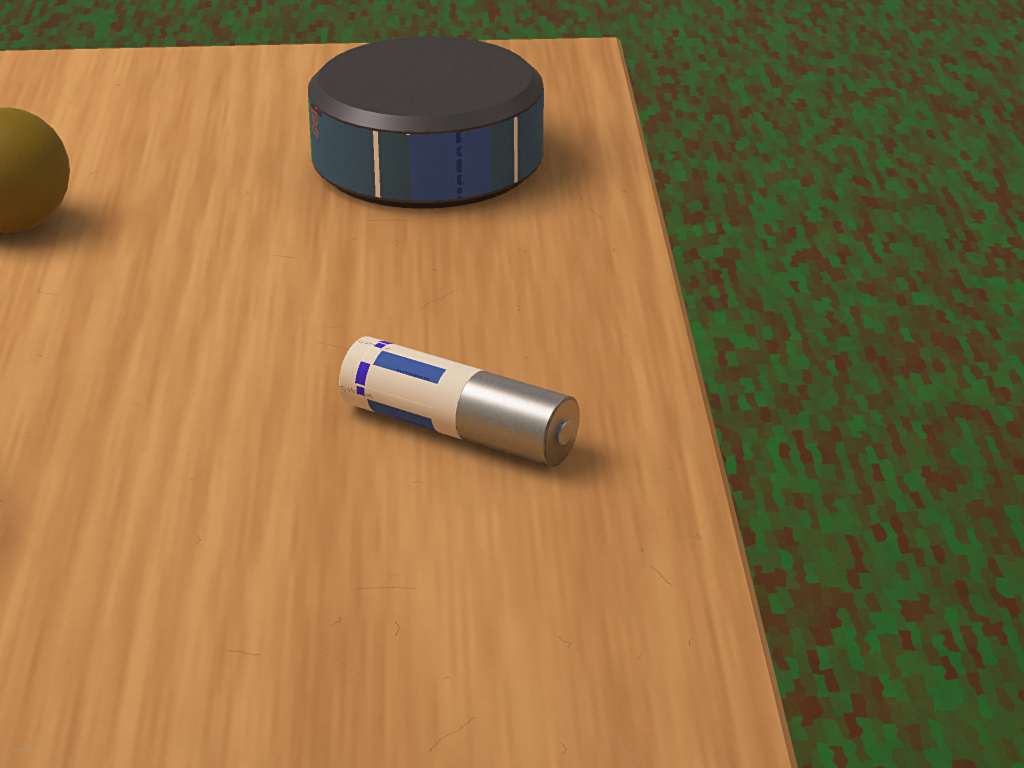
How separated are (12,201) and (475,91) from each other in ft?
0.542

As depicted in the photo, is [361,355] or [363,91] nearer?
[361,355]

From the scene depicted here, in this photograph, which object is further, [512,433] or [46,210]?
[46,210]

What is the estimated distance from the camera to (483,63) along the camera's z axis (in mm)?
799

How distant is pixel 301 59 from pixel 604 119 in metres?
0.138

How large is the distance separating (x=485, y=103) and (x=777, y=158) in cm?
239.0

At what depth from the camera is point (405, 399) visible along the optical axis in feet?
2.078

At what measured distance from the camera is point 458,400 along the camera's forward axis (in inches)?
24.61

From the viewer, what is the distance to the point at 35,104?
859 millimetres

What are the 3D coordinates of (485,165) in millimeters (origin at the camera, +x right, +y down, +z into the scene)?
(-9, -76, 768)

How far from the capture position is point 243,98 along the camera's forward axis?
0.863 metres

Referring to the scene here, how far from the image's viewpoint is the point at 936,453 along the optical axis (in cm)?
242.2

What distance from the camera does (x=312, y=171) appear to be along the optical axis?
80.3cm

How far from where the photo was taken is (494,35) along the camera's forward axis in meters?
3.542

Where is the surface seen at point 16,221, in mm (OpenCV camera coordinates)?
(-168, -55, 743)

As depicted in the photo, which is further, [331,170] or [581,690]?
[331,170]

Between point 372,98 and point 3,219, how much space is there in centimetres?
13.4
